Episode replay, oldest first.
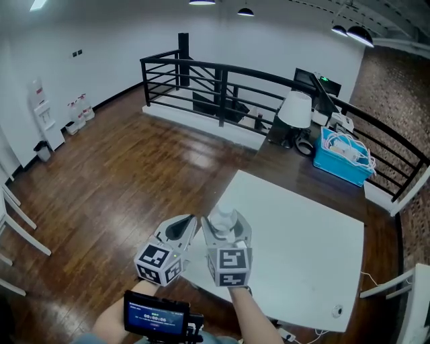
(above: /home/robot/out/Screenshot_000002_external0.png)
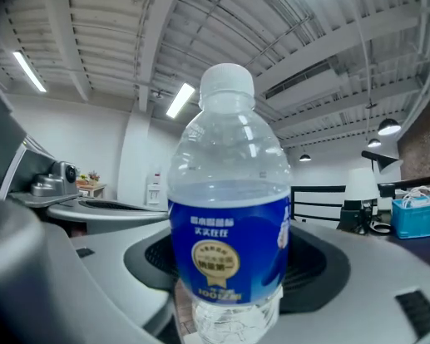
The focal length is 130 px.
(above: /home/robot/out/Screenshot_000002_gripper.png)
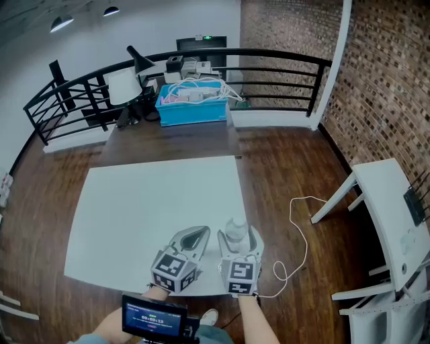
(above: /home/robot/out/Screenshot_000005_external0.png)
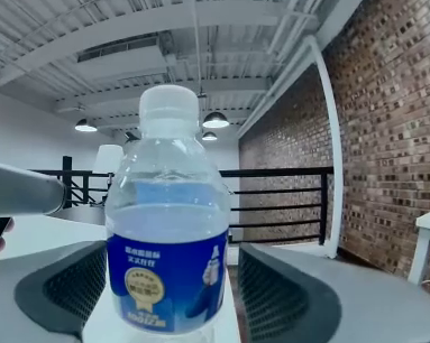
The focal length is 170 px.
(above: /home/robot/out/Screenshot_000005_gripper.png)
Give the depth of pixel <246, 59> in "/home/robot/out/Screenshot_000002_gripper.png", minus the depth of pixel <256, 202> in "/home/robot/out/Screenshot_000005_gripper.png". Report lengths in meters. -2.51
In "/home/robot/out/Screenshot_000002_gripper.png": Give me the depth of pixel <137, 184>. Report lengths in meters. 2.72
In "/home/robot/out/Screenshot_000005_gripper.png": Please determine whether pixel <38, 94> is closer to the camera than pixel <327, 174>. No
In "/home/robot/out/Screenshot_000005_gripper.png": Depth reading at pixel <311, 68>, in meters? 1.94
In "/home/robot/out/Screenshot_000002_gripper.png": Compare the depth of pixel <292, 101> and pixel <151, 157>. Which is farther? pixel <151, 157>
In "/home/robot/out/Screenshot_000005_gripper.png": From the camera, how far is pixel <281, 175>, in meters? 1.64
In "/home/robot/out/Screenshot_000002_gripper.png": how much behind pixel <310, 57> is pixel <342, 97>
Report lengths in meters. 0.65
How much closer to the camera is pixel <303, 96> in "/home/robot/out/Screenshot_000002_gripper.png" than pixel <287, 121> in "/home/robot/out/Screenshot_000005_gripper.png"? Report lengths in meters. 1.13
